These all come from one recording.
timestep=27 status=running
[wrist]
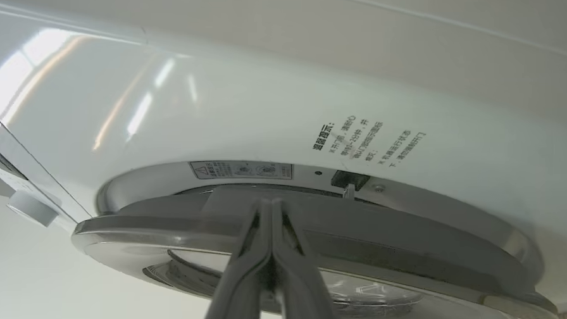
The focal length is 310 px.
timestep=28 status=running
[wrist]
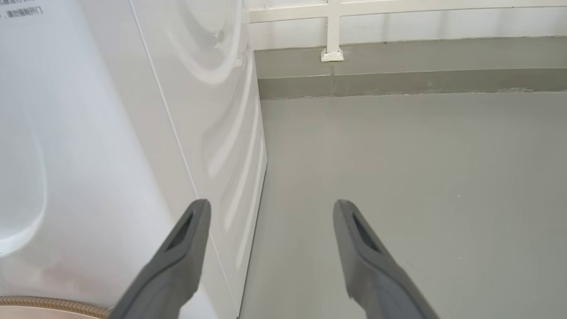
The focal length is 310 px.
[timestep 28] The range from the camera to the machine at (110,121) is 7.7 inches.
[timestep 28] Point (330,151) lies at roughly 33.1 inches from the camera.
